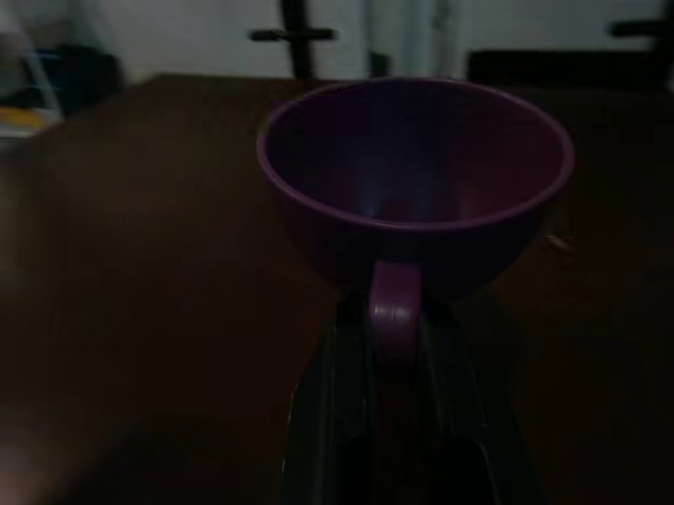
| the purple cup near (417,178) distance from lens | 0.17 m |
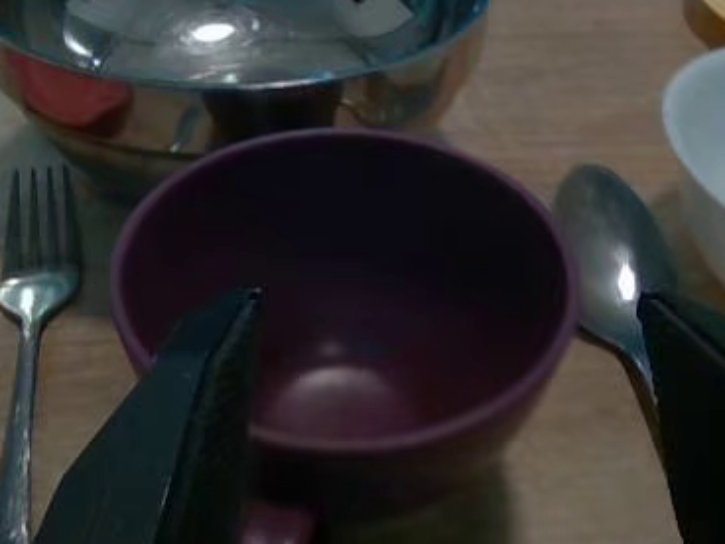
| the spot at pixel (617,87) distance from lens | 0.36 m |
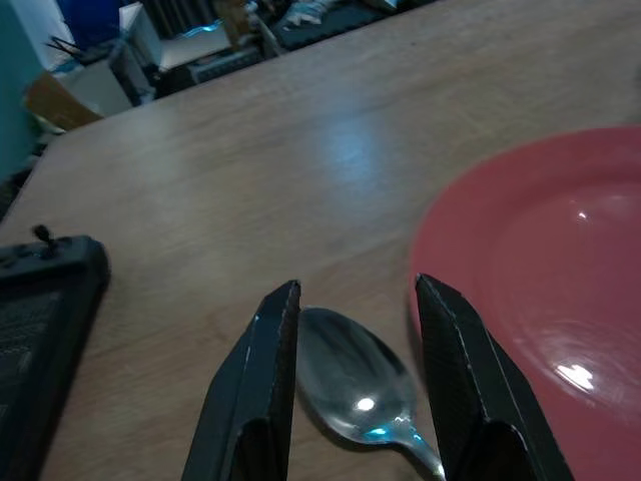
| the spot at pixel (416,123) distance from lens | 0.34 m |
